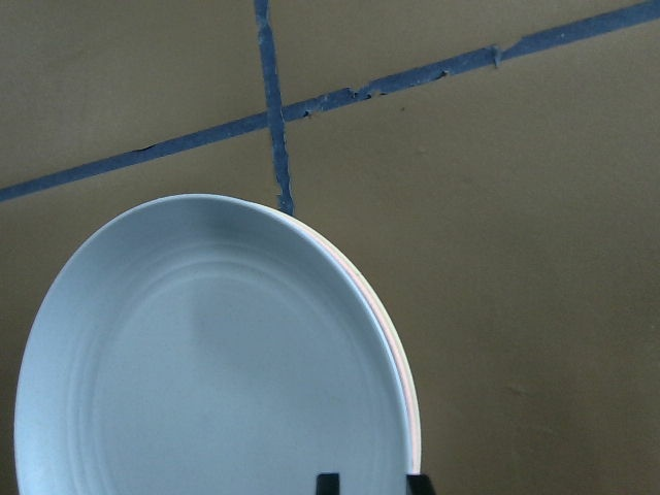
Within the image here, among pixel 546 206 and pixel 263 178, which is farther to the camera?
pixel 263 178

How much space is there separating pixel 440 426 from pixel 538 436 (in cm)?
4.5

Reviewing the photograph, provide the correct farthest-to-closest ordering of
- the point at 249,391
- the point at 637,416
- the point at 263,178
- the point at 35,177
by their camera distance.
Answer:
the point at 35,177, the point at 263,178, the point at 249,391, the point at 637,416

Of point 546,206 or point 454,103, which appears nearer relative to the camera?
point 546,206

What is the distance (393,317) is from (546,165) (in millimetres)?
107

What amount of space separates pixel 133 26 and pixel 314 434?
29.5 cm

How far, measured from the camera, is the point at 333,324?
234 mm

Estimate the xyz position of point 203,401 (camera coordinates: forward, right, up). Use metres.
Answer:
(0.256, -0.069, -0.084)

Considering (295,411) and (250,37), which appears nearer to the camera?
(295,411)

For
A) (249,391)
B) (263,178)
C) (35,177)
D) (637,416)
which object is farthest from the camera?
(35,177)

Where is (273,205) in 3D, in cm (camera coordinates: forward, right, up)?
(28.0, -3.4, 2.4)

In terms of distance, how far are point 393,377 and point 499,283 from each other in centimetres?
7.4

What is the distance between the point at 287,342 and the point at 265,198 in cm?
8.8

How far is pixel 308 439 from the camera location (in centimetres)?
23.5

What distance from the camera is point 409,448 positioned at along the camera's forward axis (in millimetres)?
205

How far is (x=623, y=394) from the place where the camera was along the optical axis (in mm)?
213

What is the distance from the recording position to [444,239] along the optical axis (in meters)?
0.246

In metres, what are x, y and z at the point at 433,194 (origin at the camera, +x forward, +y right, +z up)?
(0.250, 0.054, 0.027)

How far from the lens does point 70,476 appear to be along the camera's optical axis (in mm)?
271

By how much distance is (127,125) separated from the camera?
12.81 inches

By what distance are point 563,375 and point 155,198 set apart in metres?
0.256

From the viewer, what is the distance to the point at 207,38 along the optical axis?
0.310 metres

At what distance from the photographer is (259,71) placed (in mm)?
294
